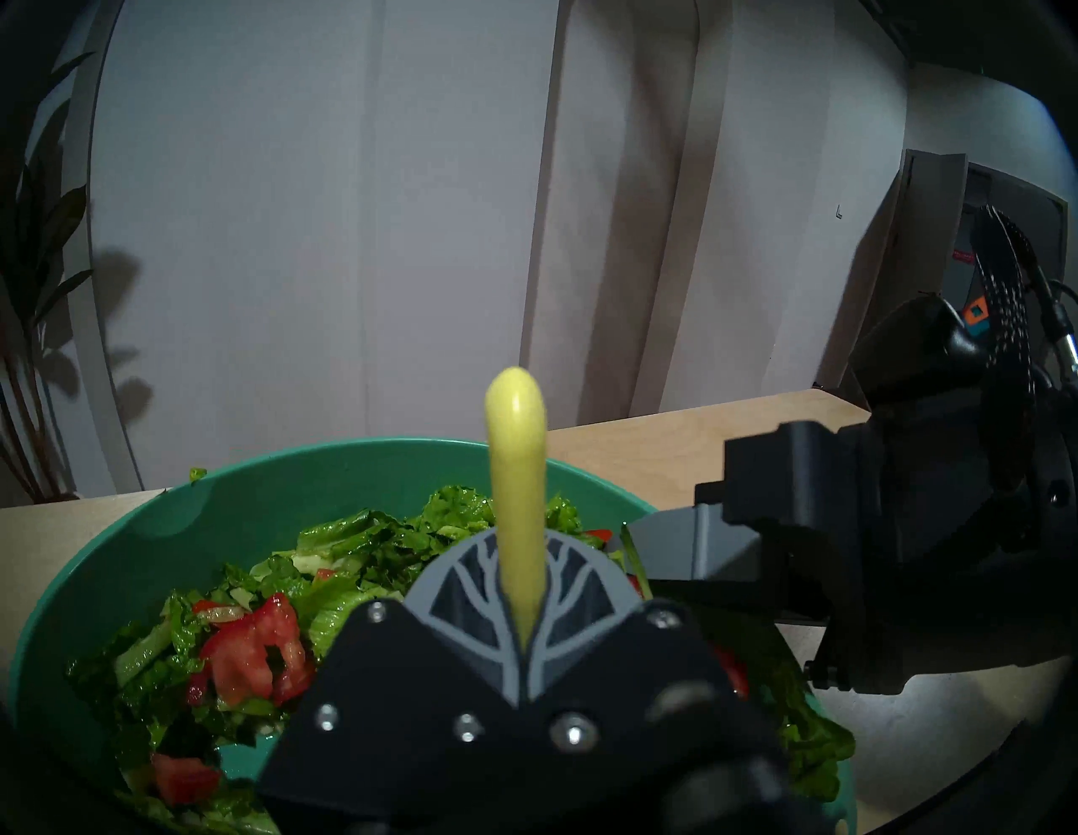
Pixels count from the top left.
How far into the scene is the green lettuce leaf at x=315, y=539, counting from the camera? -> approximately 181 mm
